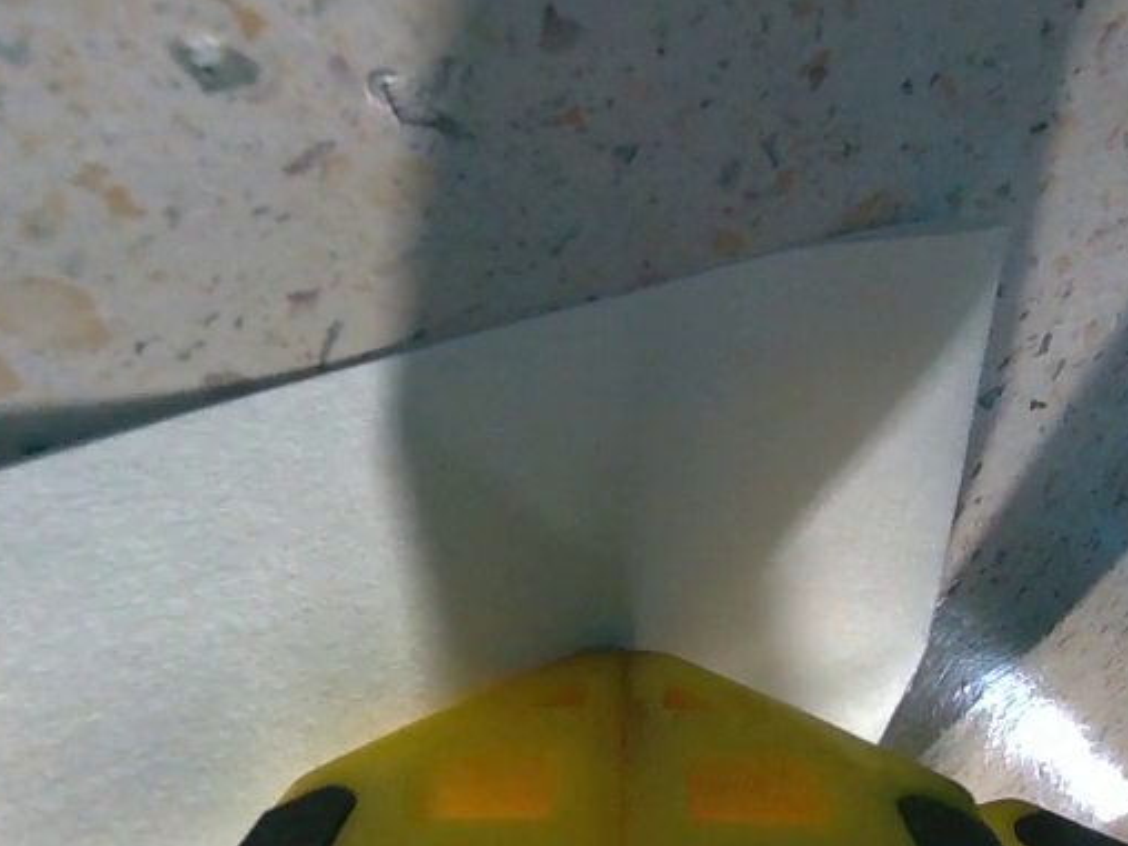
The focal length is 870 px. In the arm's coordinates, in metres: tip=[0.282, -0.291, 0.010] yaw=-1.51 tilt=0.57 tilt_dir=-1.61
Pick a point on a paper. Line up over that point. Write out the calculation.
Paper: pixel (158, 618)
Going straight down, the gripper lands at: (614, 690)
Offset right in the image ≈ -0.038 m
Offset up in the image ≈ 0.031 m
Image right, in the arm's axes = (cos(yaw), sin(yaw)) = (cos(-1.51), sin(-1.51)) = (0.061, -0.998)
Image up, in the arm's axes = (-sin(yaw), cos(yaw)) = (0.998, 0.061)
Move = offset right × image right + offset up × image up = -0.038 × (0.061, -0.998) + 0.031 × (0.998, 0.061) = (0.029, 0.040) m
Goal = tip + move = (0.282, -0.291) + (0.029, 0.040) = (0.311, -0.251) m
Distance to move = √(0.029² + 0.040²) = 0.049 m
Lined up already (within 0.02 m)? 0.049 ≥ 0.02, so no
